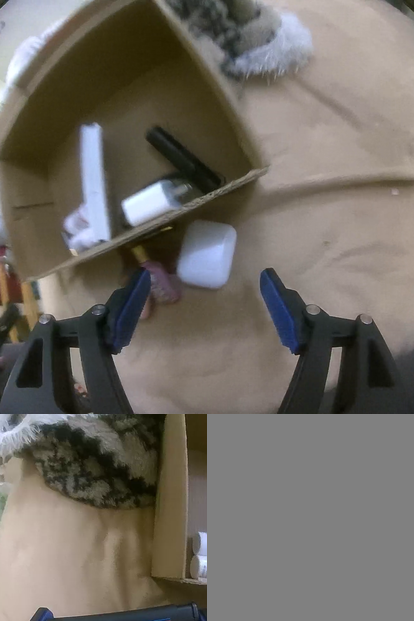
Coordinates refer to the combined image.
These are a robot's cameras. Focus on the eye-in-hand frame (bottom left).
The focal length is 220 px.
(1) Identify whichever of pixel (27, 574) and the box near (170, 488) lies farther from the camera.
Solution: pixel (27, 574)
(2) How far off is the tan cover near (91, 559) from whoever took this picture?
Solution: about 23.4 cm
(3) For this image, determine the depth of pixel (49, 582).
Solution: about 21.9 cm
(4) So how far away from us is pixel (7, 491) in this picture?
Solution: about 65.6 cm
(5) Less than 50 cm from the camera: is that where pixel (159, 530) is? (yes/no)
Solution: yes
